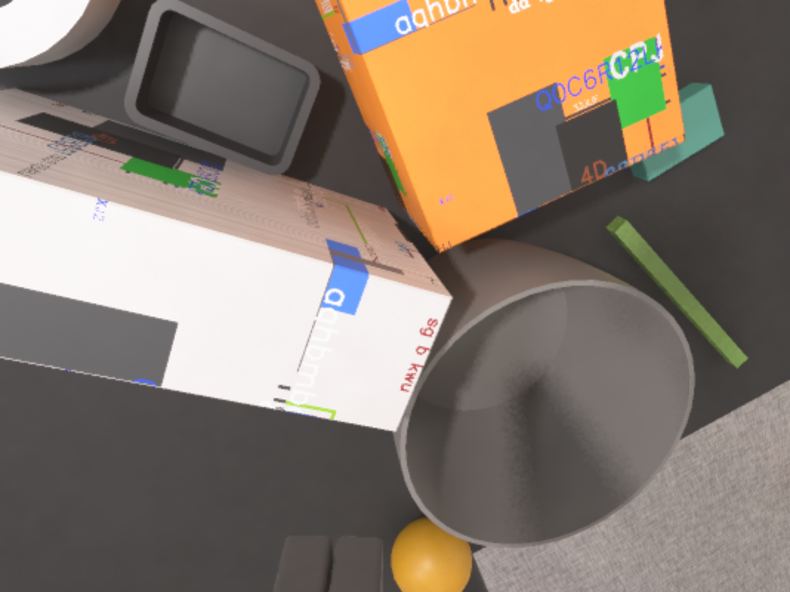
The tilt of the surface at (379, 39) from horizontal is 0°.
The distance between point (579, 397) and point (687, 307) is 102 mm.
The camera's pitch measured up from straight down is 26°.
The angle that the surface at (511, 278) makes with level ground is 87°.
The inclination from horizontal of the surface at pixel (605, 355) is 81°.
